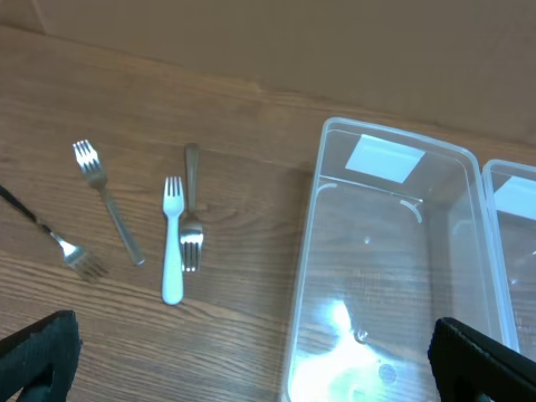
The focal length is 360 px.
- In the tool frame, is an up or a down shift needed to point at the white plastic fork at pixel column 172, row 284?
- Shift down.
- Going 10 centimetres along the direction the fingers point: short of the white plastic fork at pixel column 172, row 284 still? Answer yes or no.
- Yes
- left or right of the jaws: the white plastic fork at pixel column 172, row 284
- Left, I think.
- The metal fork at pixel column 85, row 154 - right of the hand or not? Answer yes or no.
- No
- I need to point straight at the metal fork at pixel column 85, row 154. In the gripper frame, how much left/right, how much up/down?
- It's 21.9 centimetres to the left and 7.6 centimetres down.
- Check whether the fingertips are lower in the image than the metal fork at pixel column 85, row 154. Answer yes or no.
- Yes.
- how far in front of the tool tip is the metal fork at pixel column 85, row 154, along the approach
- About 36.9 centimetres along the axis.
